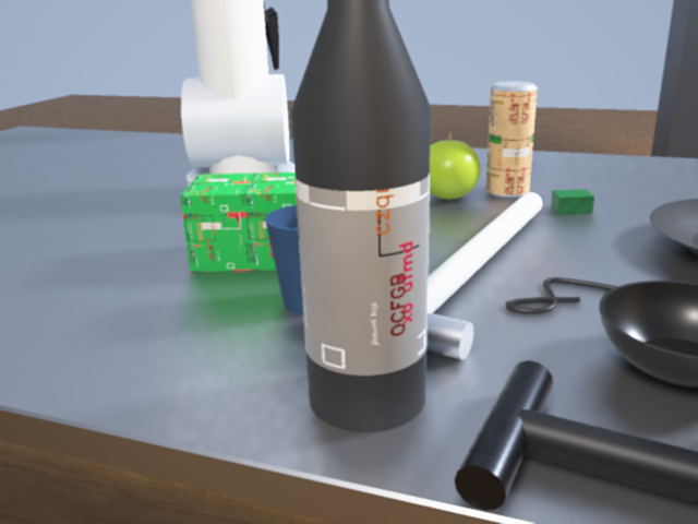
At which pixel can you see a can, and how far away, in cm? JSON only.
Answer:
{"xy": [510, 139], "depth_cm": 78.6}

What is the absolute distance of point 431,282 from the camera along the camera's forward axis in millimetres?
536

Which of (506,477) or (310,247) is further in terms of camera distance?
(310,247)

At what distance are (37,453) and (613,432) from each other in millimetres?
1303

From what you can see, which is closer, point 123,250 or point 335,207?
point 335,207

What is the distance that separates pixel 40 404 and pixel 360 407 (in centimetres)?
21.4

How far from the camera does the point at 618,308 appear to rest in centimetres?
48.5

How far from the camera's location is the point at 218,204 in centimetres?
60.7

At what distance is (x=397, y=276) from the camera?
365 mm

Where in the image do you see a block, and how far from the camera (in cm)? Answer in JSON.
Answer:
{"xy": [573, 201], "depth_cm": 75.2}

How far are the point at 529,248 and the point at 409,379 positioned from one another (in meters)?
0.316

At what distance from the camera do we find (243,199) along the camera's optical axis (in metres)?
0.604

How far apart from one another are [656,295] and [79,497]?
1.117 meters

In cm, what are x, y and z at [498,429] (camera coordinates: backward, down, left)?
(-35.6, 8.9, -8.0)

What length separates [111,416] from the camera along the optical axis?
0.423 m

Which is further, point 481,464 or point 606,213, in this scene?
point 606,213

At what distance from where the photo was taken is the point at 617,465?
1.123ft

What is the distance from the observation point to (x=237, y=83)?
2.522 feet

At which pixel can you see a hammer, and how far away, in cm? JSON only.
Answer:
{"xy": [563, 447], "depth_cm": 35.4}

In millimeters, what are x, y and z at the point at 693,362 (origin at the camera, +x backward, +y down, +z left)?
(-397, 60, -205)
